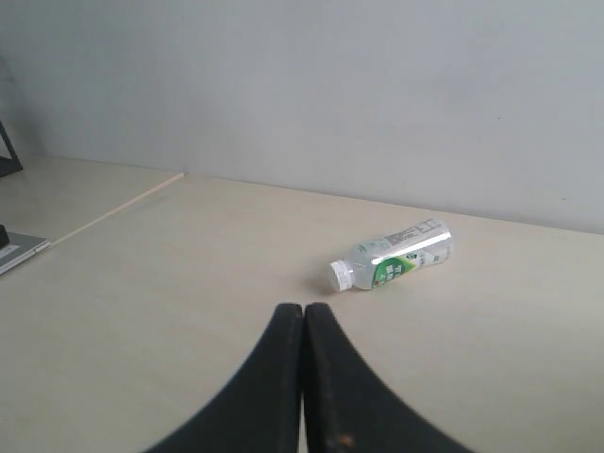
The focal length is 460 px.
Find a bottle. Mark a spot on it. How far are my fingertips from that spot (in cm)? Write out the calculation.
Where the fingertips would meet: at (306, 339), depth ~ 12.0 cm
Bottle: at (380, 260), depth ~ 61.5 cm
Ahead = object depth - fingertip depth = 61.5 - 12.0 = 49.5 cm
Right of the fingertips ~ 10.5 cm
Down from the fingertips ~ 3.5 cm
Total distance = sqrt(ahead**2 + right**2 + down**2) = sqrt(49.5**2 + 10.5**2 + 3.5**2) = 50.7 cm
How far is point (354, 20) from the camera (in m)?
0.735
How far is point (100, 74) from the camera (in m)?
1.159
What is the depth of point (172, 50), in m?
0.982
